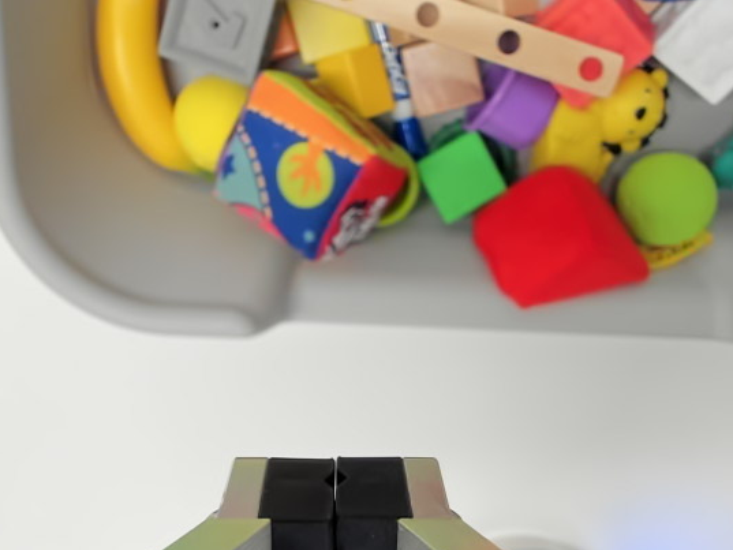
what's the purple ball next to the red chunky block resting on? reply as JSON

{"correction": "the ball next to the red chunky block is lime green, not purple", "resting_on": "it's in the grey bin, with something yellow partly under it"}

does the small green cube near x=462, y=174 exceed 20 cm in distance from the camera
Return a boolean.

True

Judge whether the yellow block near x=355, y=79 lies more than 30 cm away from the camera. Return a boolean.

True

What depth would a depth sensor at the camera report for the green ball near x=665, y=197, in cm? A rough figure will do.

44 cm.

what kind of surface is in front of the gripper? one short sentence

It's a plain white, smooth surface.

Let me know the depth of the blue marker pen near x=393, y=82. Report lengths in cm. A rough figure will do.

45 cm.

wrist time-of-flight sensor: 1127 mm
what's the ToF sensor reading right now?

1127 mm

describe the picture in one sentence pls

A gripper with black-tipped fingers is over a bare white area, with a container of colourful toys and blocks across the top of the view.

